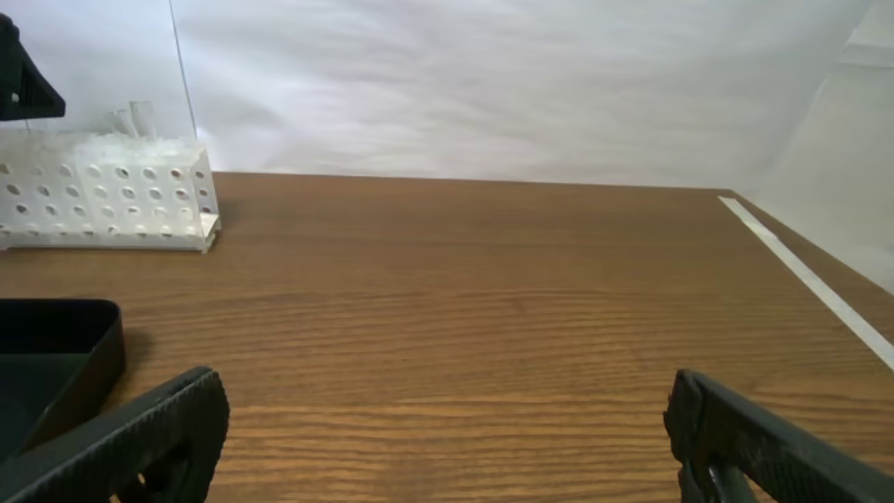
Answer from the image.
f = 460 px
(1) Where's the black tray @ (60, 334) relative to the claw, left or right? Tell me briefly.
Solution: Measured against the claw, the black tray @ (60, 334) lies left.
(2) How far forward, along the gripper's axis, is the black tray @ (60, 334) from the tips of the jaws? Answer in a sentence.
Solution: Along the tool axis, the black tray @ (60, 334) sits beyond the tool tip by 6.5 inches.
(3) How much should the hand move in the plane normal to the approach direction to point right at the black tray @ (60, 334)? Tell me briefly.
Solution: The gripper should go 10.3 inches left and 4.6 inches down.
